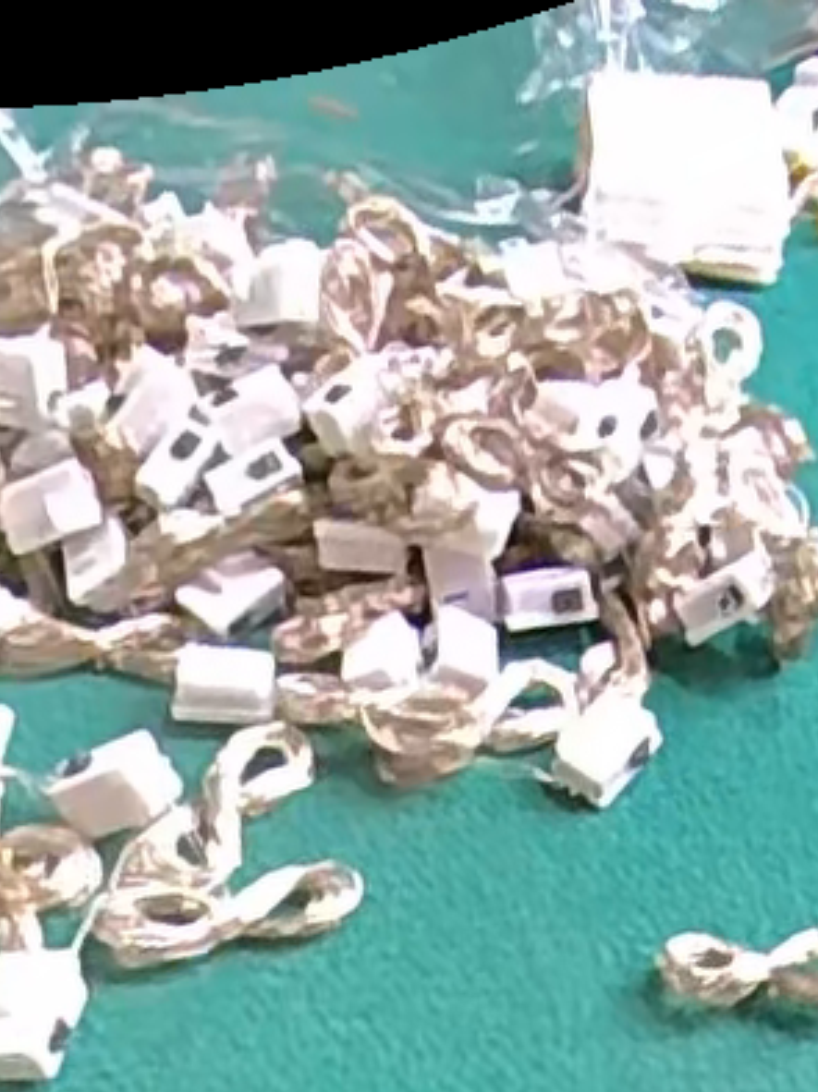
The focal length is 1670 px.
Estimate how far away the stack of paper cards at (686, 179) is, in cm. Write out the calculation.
Edge pixels: (692, 74), (692, 275)
Real size ≈ 8.2 cm
Size in pixels = 275 - 74 = 201 px
Distance from the camera = focal length * real size / size in pixels = 1670 * 8.2 / 201 = 68.1 cm
